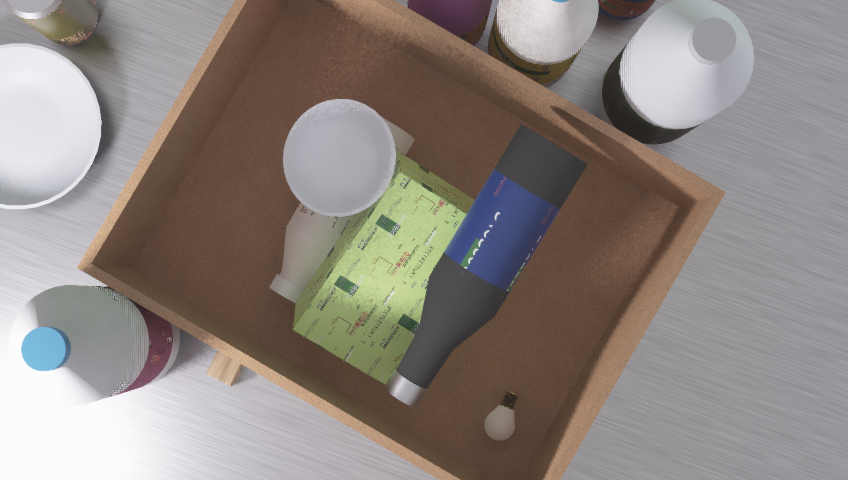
Is the bowl at x=339, y=157 nearer the camera than the bottle at x=88, y=345, or is it the reverse?
the bottle
Estimate the camera's range to the bulb. Measure in meters.
1.32 m
Set the gripper width for the bowl at x=339, y=157: how wide is it in meters?
0.09 m
